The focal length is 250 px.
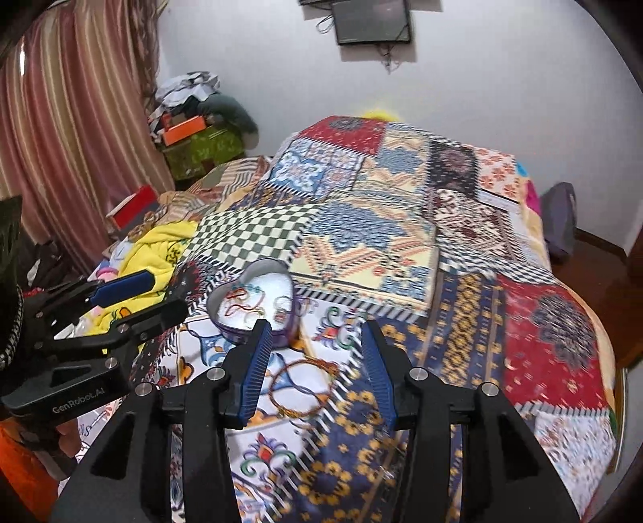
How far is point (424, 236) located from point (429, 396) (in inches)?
12.48

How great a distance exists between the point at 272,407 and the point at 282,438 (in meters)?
0.03

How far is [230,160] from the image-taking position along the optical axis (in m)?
1.58

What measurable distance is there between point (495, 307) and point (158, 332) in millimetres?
296

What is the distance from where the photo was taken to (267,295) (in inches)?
10.36

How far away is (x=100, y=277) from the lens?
546mm

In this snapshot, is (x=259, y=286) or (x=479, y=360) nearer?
(x=479, y=360)

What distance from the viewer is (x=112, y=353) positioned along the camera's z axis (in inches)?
3.54

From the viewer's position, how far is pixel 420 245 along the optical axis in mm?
293

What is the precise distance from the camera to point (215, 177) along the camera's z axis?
107.3cm

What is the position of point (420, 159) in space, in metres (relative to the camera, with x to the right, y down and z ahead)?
(0.278, -0.277, 0.564)

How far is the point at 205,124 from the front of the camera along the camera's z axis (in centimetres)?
126.2

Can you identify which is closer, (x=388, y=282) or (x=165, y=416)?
(x=165, y=416)

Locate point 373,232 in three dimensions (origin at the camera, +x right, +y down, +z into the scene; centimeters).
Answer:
(7.7, -4.3, 30.9)

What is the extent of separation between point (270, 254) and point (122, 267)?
0.44 metres

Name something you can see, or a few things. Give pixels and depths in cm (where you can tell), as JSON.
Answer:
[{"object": "tin", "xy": [257, 305], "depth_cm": 25.5}, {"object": "striped curtain", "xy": [68, 120]}, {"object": "brown beaded bracelet", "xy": [299, 386]}]

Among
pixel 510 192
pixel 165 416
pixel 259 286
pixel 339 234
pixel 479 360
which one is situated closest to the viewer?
pixel 165 416

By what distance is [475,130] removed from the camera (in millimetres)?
985
